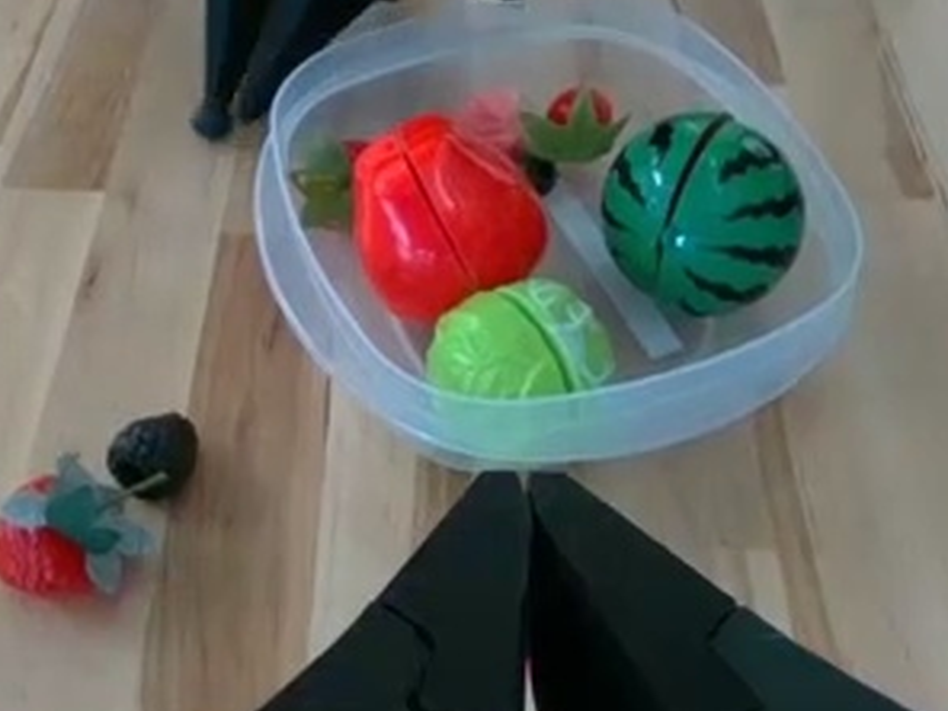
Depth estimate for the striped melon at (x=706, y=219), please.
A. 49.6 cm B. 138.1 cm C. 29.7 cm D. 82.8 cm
C.

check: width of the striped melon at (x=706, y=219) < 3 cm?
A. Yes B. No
B.

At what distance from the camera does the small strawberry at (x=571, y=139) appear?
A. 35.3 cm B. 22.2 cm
A.

